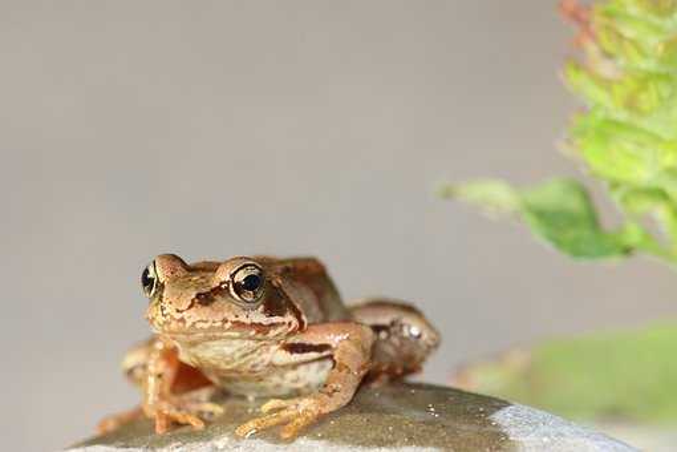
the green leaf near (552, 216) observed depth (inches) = 9
